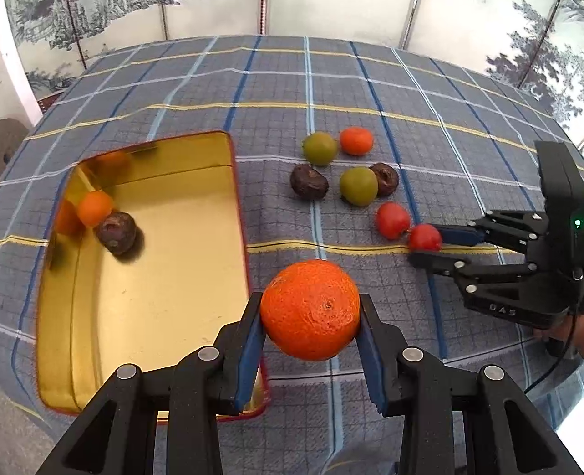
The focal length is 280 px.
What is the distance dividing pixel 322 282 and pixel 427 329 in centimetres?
15.6

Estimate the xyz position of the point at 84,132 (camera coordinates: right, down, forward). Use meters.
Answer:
(-0.323, -0.156, 0.321)

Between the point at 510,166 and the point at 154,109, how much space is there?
55.2 cm

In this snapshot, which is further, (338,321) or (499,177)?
(499,177)

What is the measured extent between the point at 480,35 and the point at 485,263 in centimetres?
92.8

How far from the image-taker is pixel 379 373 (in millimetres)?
70

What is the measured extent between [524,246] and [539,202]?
0.702 ft

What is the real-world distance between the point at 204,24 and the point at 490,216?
110.4cm

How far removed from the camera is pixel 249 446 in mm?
157

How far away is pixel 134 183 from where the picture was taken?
0.268 meters

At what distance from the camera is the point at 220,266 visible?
229 mm

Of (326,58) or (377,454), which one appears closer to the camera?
(377,454)

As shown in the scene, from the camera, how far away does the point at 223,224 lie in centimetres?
25.0

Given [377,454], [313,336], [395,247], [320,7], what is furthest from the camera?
[320,7]

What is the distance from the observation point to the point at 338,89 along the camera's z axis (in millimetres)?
387

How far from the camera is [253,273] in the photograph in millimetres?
227

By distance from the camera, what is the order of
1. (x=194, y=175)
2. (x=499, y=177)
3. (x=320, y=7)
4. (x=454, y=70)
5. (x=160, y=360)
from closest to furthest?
(x=160, y=360) → (x=194, y=175) → (x=499, y=177) → (x=454, y=70) → (x=320, y=7)

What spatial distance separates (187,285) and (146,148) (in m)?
0.139

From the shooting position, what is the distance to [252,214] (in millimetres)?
257

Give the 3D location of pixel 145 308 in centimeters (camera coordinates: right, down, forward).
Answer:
(-12.2, 6.0, 20.5)

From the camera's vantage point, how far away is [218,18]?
0.759 metres

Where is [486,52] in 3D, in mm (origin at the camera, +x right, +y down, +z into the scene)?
(684, -658, 647)

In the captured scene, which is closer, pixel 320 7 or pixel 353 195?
pixel 353 195
